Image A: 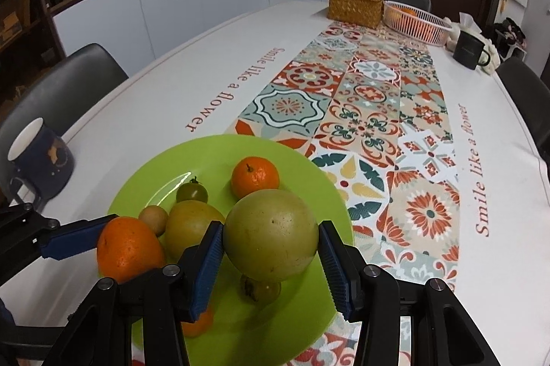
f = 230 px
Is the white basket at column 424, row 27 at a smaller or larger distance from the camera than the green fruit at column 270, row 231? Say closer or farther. farther
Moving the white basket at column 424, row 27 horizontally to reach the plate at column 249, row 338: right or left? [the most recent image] left
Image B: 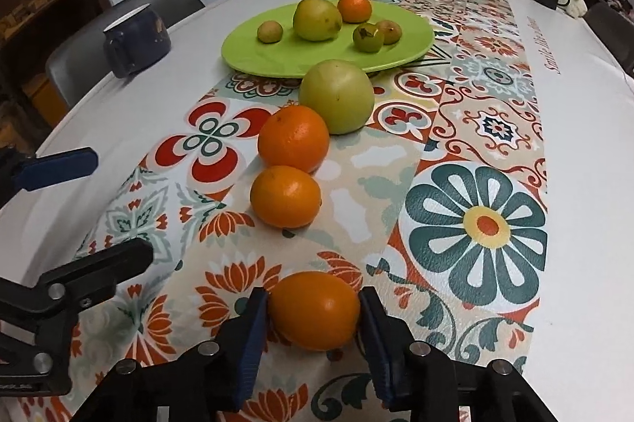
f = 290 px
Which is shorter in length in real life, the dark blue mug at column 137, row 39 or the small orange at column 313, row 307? the small orange
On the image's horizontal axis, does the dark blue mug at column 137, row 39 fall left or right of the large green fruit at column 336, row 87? left
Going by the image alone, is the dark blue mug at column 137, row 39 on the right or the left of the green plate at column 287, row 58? left
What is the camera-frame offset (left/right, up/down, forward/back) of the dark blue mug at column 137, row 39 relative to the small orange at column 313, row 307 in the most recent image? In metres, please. left: 0.235 m, up: 0.272 m, forward: 0.171 m
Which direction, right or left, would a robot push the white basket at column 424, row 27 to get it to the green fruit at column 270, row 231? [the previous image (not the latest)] left
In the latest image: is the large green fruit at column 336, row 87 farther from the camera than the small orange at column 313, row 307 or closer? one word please farther
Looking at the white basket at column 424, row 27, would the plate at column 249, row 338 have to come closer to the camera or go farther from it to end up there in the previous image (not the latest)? farther
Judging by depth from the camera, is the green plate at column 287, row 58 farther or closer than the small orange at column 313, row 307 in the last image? farther
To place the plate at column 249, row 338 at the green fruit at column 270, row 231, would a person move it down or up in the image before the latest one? up
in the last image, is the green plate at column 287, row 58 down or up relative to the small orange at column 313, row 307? up
